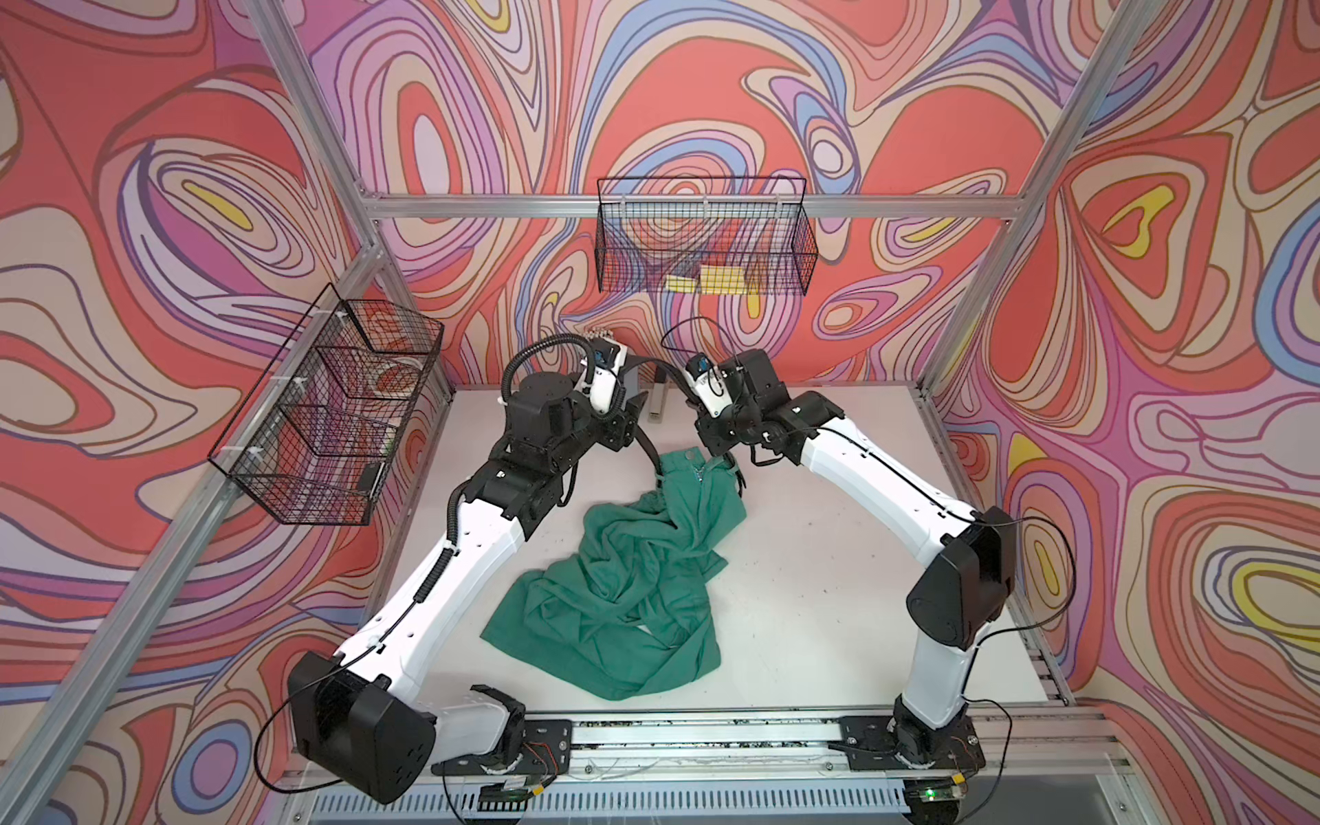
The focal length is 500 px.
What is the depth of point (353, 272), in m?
0.887
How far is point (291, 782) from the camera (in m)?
0.727
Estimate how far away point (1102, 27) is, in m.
0.735
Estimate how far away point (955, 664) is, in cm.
55.0
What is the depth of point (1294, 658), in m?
0.540
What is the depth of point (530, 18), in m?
0.737
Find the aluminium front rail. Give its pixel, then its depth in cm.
(1035, 743), 76.6 cm
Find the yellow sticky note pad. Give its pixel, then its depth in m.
(711, 285), 0.854 m
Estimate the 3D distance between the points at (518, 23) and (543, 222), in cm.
29.8
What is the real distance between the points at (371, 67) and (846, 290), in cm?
92.9
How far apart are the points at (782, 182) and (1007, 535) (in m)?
0.712
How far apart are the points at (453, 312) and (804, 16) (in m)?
0.835
